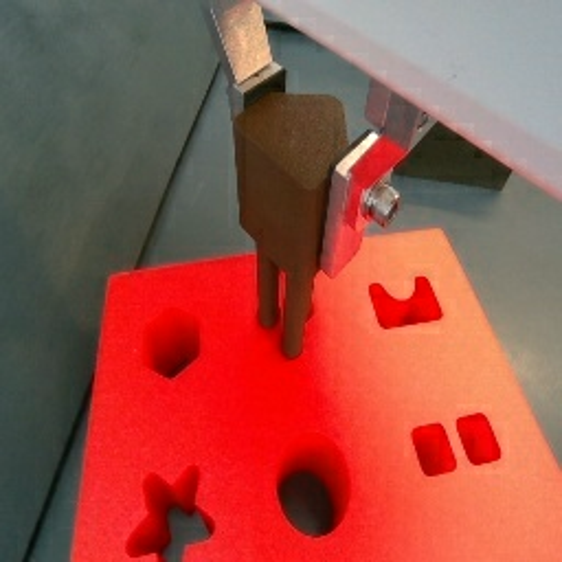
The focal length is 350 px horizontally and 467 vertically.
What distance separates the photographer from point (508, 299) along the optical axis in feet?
0.92

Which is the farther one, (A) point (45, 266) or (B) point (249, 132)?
(A) point (45, 266)

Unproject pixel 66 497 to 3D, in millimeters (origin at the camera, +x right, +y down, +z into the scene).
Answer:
(-122, 94, 200)

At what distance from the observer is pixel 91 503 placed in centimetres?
15.6

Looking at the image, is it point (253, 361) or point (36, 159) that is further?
point (36, 159)

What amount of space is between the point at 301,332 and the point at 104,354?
111 millimetres

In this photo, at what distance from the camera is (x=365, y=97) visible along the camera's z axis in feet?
1.39

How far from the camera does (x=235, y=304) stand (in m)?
0.21

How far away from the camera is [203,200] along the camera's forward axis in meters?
0.33

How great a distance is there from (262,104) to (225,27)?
23mm

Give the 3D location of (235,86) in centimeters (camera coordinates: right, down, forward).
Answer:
(-1.4, -5.4, 12.6)

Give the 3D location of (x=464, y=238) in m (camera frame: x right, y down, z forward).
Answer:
(0.174, -0.031, 0.312)

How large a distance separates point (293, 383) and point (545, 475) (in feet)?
0.42

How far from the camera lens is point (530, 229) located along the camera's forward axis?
1.049 ft

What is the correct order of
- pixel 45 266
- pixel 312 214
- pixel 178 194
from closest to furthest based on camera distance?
pixel 312 214, pixel 45 266, pixel 178 194

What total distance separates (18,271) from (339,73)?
0.39 metres

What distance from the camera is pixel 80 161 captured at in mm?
259

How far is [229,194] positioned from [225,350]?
16.5 cm

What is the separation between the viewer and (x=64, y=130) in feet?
0.84

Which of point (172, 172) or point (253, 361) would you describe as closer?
point (253, 361)

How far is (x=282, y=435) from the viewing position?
173 millimetres

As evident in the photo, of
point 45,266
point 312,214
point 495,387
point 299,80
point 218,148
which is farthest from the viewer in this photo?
point 299,80

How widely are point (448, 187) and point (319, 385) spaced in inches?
9.77
